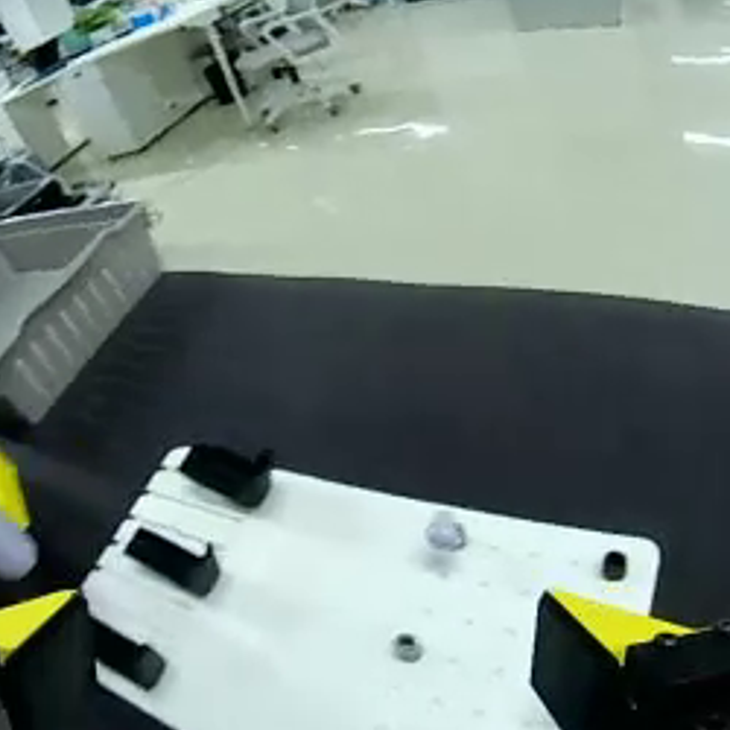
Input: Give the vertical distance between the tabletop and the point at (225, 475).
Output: 2.6 centimetres
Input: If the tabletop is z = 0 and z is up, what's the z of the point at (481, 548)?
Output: 0.0 centimetres
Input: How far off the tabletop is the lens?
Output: 26.7 centimetres
